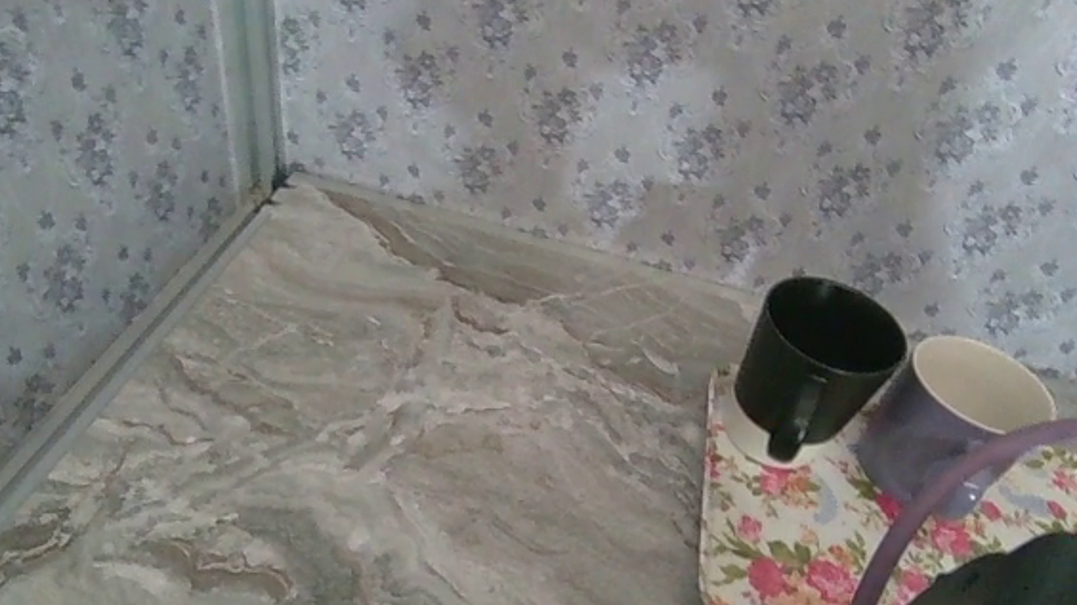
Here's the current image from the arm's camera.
### open gripper how much for the black mug seen at (827, 344)?
7.8 centimeters

### Tell me the actual length of the black mug seen at (827, 344).
12.6 centimeters

### Can you measure the black mug seen at (827, 344) to the lavender glazed mug seen at (963, 392)?
9.2 centimeters

